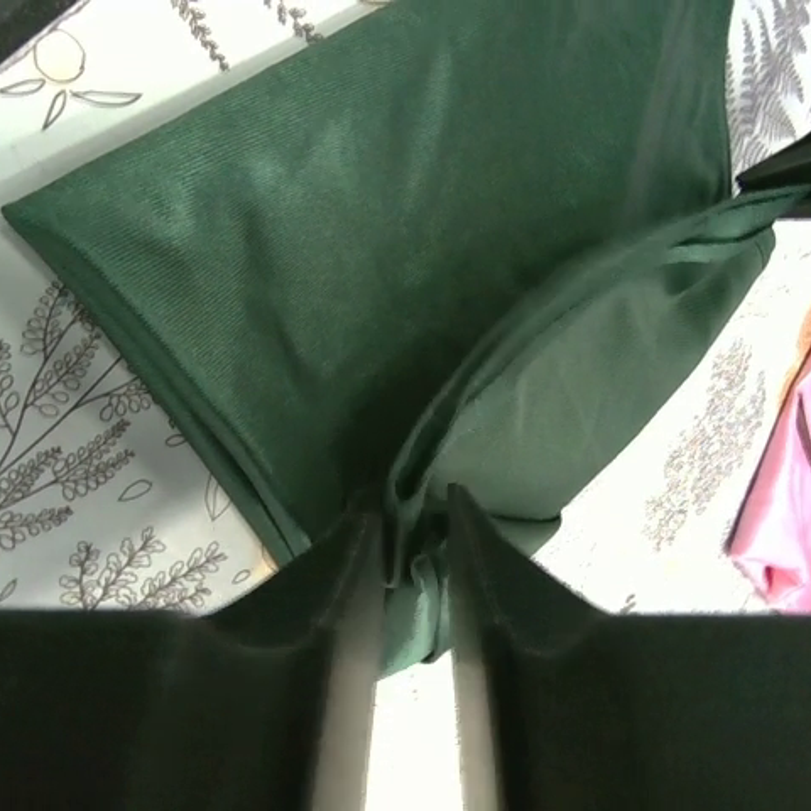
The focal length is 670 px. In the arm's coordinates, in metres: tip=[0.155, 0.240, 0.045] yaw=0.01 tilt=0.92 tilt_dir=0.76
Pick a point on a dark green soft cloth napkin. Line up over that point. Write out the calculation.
Dark green soft cloth napkin: at (438, 254)
Spot straight below the gripper: (346, 468)
Error right in the image ≈ 0.034 m
Error up in the image ≈ 0.052 m
Image right, in the arm's axes = (cos(yaw), sin(yaw)) = (cos(0.01), sin(0.01)) = (1.000, 0.010)
Image up, in the arm's axes = (-sin(yaw), cos(yaw)) = (-0.010, 1.000)
Move = error right × image right + error up × image up = 0.034 × (1.000, 0.010) + 0.052 × (-0.010, 1.000) = (0.033, 0.052) m
Goal = tip + move = (0.155, 0.240) + (0.033, 0.052) = (0.188, 0.292) m
Length of the move = √(0.033² + 0.052²) = 0.062 m
Lined up already (within 0.02 m)? 0.062 ≥ 0.02, so no
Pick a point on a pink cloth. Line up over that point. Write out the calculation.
Pink cloth: at (779, 549)
Spot straight below the gripper: (346, 468)
Error right in the image ≈ 0.295 m
Error up in the image ≈ -0.127 m
Image right, in the arm's axes = (cos(yaw), sin(yaw)) = (cos(0.01), sin(0.01)) = (1.000, 0.010)
Image up, in the arm's axes = (-sin(yaw), cos(yaw)) = (-0.010, 1.000)
Move = error right × image right + error up × image up = 0.295 × (1.000, 0.010) + (-0.127) × (-0.010, 1.000) = (0.296, -0.124) m
Goal = tip + move = (0.155, 0.240) + (0.296, -0.124) = (0.451, 0.116) m
Length of the move = √(0.296² + (-0.124)²) = 0.321 m
Lined up already (within 0.02 m)? 0.321 ≥ 0.02, so no
